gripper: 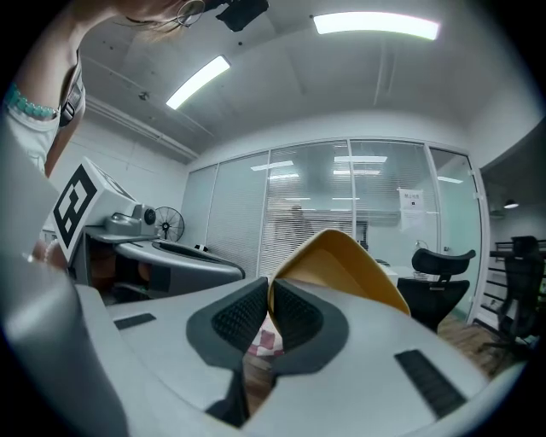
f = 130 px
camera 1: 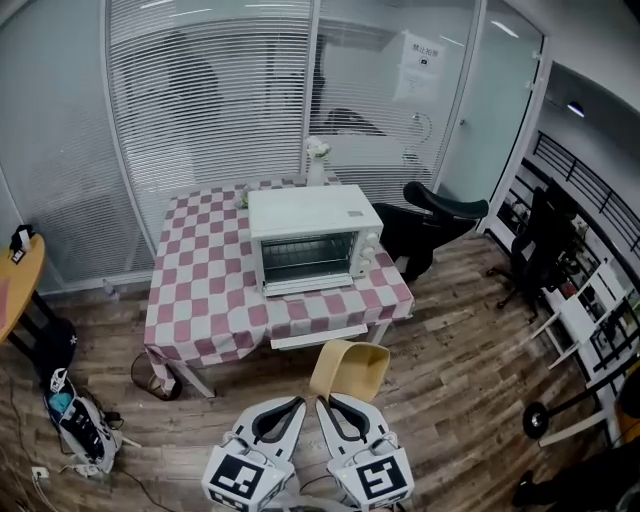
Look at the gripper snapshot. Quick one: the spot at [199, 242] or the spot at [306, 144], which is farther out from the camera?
spot at [199, 242]
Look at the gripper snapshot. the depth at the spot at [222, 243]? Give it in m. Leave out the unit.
1.89
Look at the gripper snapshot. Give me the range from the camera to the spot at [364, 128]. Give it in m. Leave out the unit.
1.24
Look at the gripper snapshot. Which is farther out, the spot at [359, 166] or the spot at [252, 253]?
spot at [252, 253]
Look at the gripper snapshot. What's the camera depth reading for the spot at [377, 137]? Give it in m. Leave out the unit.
1.15
